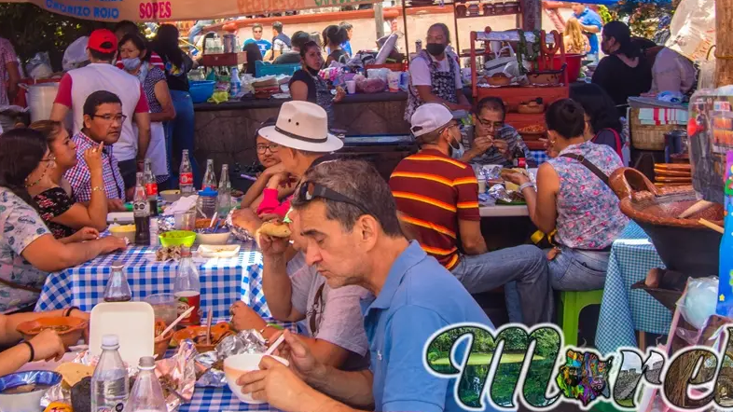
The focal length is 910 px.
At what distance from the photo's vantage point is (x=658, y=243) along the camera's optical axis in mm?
2821

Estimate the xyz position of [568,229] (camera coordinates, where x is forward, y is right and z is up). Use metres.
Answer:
(5.54, 1.20, -0.14)

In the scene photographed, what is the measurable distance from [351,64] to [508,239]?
21.5 feet

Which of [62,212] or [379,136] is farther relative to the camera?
[379,136]

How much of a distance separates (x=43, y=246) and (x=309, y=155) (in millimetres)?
1327

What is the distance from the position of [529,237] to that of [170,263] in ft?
9.50

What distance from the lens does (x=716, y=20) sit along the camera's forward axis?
2985 millimetres

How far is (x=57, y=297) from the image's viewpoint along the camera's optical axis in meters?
4.30

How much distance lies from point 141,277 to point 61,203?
82 centimetres

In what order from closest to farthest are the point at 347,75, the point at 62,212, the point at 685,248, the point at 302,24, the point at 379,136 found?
the point at 685,248, the point at 62,212, the point at 379,136, the point at 347,75, the point at 302,24

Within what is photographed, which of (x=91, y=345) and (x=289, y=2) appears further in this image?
(x=289, y=2)

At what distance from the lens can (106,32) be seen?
6.99 meters

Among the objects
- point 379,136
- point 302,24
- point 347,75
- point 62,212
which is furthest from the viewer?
point 302,24

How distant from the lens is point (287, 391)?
2.41 meters

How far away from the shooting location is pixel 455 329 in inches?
95.9

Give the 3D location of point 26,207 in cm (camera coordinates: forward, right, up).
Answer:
(424, -161, -1)

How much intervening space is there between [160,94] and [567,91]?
12.8 feet

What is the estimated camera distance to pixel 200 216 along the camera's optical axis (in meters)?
5.50

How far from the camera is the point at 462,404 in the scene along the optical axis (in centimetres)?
248

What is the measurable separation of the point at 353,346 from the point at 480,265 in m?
2.51

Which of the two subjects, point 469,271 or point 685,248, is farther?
point 469,271

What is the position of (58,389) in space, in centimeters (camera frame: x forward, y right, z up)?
(270, -92, -55)

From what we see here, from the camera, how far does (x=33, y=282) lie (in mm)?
4381
